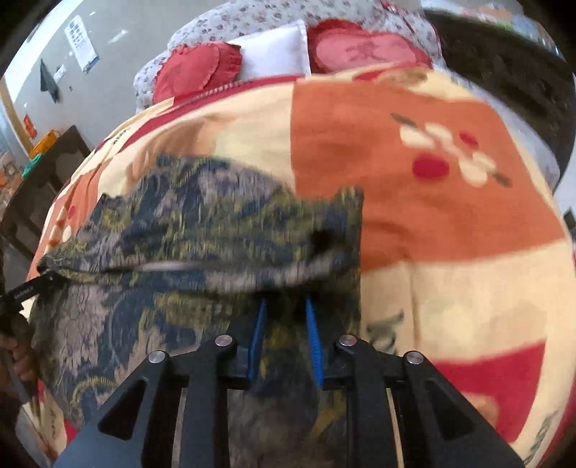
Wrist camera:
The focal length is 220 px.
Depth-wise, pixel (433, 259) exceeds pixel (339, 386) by 89 mm.
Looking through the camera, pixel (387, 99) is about 206 mm away.
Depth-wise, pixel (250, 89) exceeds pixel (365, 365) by 185 mm.
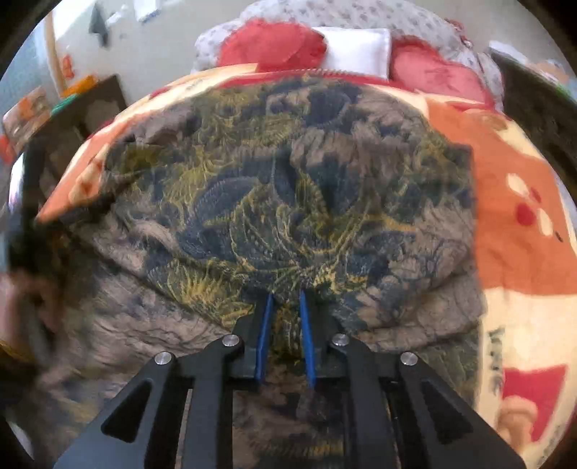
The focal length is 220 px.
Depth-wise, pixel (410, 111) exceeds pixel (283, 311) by 53 mm.
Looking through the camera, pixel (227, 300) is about 126 mm away.
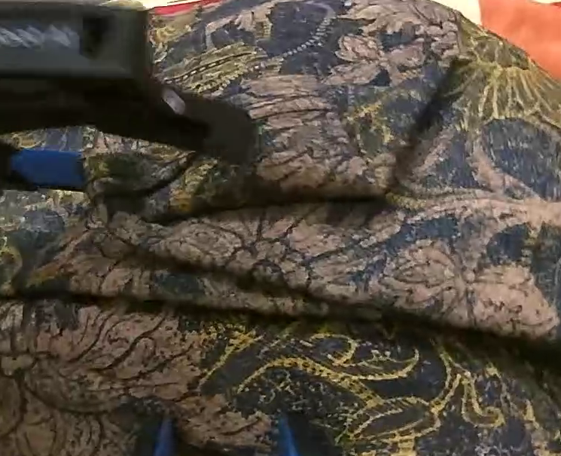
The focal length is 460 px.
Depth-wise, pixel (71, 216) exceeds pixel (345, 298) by 77 mm.
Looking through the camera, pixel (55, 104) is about 97 mm away.
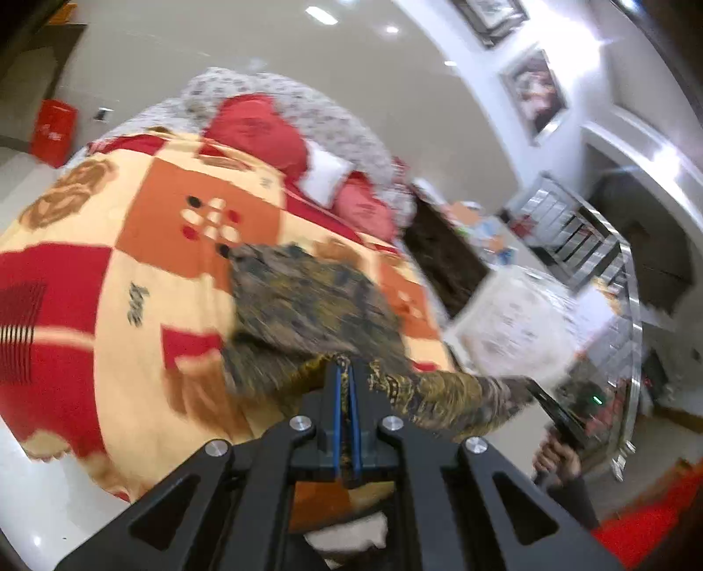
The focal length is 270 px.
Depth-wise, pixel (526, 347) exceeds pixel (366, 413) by 769 mm.
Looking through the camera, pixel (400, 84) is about 1162 mm away.
